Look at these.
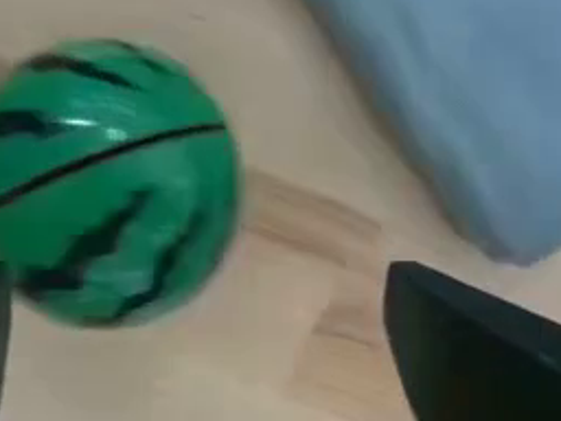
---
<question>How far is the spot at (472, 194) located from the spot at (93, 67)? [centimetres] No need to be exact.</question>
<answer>approximately 10 centimetres</answer>
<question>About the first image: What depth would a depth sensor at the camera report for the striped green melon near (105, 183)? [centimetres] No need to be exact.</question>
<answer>approximately 13 centimetres</answer>
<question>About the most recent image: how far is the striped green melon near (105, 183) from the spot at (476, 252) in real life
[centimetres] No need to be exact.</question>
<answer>approximately 11 centimetres</answer>
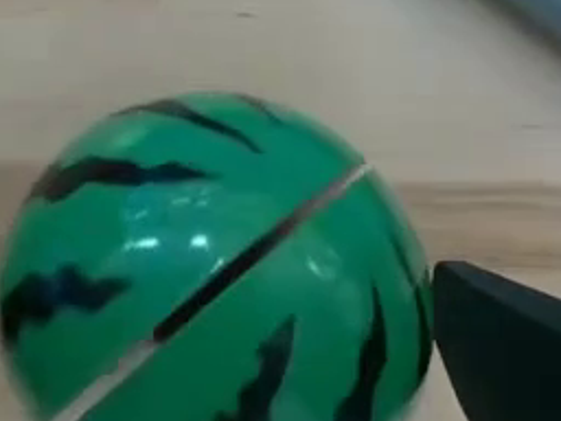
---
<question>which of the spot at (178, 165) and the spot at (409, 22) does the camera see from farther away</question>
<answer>the spot at (409, 22)</answer>
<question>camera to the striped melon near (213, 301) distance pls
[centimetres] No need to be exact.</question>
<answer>approximately 9 centimetres</answer>
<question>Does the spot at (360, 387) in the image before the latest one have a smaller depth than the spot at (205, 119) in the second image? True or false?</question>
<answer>false</answer>
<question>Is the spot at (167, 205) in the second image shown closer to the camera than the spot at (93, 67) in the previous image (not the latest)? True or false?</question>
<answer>true</answer>
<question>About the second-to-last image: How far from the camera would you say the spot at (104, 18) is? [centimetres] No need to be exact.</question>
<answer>approximately 18 centimetres</answer>
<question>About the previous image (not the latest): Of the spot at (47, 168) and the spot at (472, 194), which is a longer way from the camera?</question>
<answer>the spot at (472, 194)</answer>
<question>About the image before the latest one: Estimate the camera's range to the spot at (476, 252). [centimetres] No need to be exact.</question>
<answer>approximately 20 centimetres</answer>
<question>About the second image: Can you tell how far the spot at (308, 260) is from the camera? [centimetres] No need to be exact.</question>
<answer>approximately 9 centimetres</answer>
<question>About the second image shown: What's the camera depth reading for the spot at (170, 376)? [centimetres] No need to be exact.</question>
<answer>approximately 9 centimetres</answer>
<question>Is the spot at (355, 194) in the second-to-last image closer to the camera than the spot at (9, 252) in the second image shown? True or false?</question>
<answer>false</answer>
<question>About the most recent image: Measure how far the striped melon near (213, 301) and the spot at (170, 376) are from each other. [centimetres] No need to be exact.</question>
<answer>approximately 1 centimetre</answer>
